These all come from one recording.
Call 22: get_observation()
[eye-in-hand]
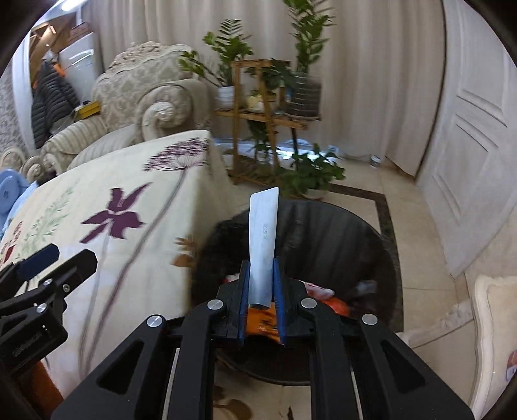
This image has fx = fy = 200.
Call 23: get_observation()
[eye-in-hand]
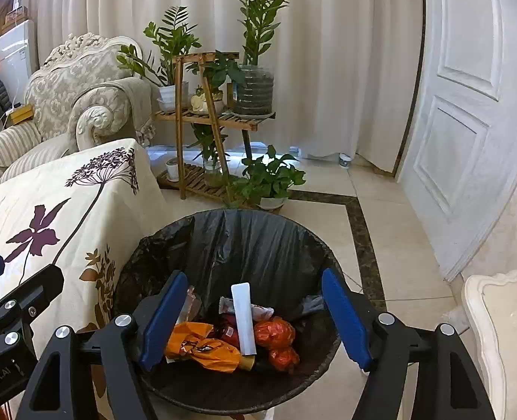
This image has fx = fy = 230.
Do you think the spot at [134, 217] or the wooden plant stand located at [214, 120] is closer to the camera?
The spot at [134, 217] is closer to the camera.
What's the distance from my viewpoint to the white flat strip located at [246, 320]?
Looks like 249 mm.
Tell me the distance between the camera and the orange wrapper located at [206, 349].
Estimated at 201 mm.
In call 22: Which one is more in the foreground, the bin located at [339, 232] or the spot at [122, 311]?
Looks like the spot at [122, 311].
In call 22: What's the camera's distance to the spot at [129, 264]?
Around 153 mm.
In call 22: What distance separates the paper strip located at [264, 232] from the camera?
That's 135 mm.
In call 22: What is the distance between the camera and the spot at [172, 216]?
About 198 mm from the camera.
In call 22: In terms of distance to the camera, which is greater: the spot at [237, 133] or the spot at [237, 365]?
The spot at [237, 133] is the more distant one.
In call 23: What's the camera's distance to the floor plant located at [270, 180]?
It's 950 mm away.
